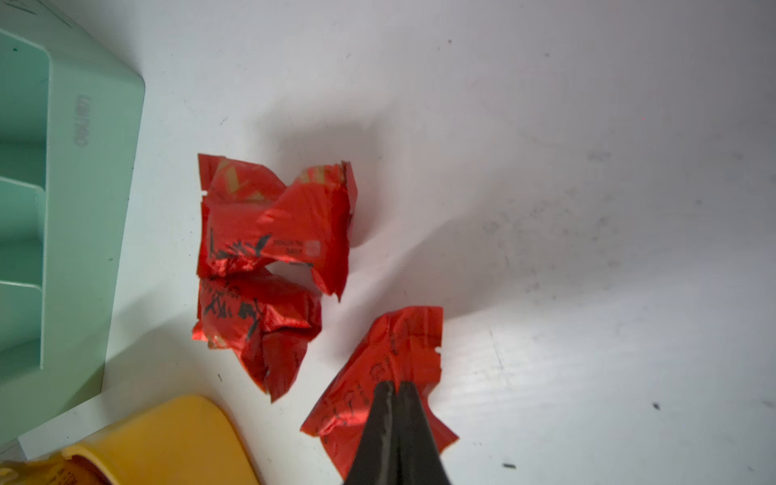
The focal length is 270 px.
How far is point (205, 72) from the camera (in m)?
0.16
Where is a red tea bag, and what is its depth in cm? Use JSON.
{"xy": [257, 314], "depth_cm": 11.7}
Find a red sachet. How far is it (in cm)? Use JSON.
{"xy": [268, 221], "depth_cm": 10.5}
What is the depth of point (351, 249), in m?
0.14
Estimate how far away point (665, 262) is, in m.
0.10
